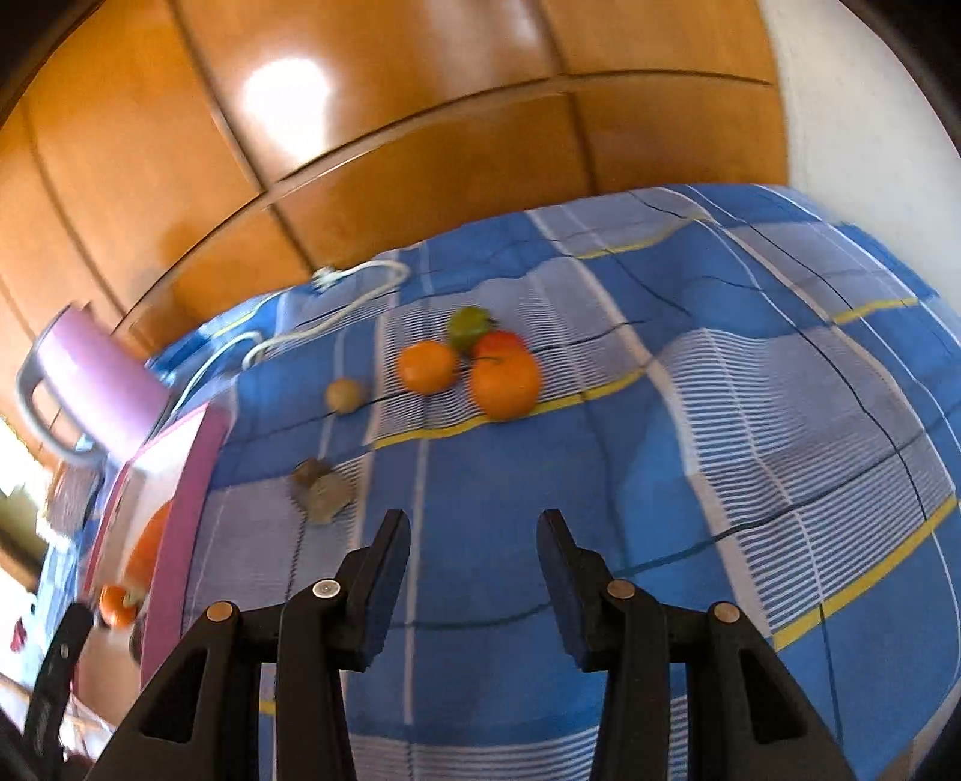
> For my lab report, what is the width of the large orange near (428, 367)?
1.5 inches
